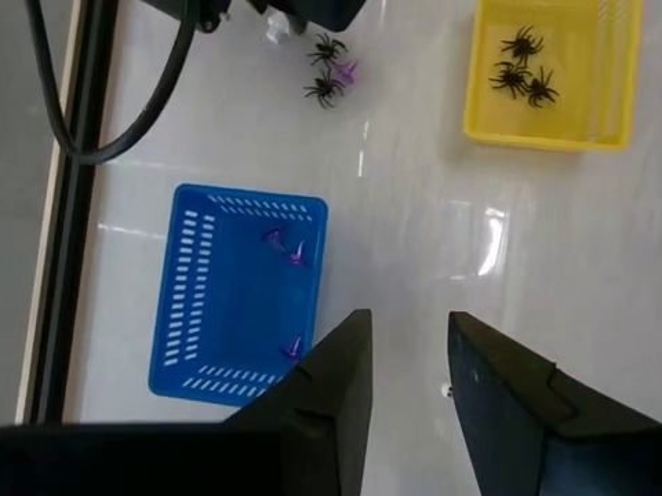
Operator: Quick one: depth of the blue basket at (195, 303)?
(a) 227 mm (b) 368 mm (c) 596 mm (d) 140 mm
Robot: b
Operator: Quick one: depth of the yellow basket at (617, 83)?
(a) 302 mm (b) 503 mm
Robot: a
Operator: Quick one: depth of point (642, 105)?
(a) 174 mm (b) 661 mm (c) 339 mm
Robot: c
Operator: Quick one: depth of point (435, 117)?
(a) 534 mm (b) 249 mm (c) 365 mm (d) 171 mm
Robot: c
Operator: Quick one: depth of point (403, 277)?
(a) 362 mm (b) 171 mm (c) 249 mm (d) 118 mm
Robot: a
Operator: Quick one: depth of point (305, 123)?
(a) 64 mm (b) 116 mm (c) 382 mm (d) 211 mm
Robot: c
Operator: The yellow basket at (617, 83) to point (403, 277), how far?
(a) 122 mm (b) 70 mm (c) 212 mm (d) 40 mm
Robot: c
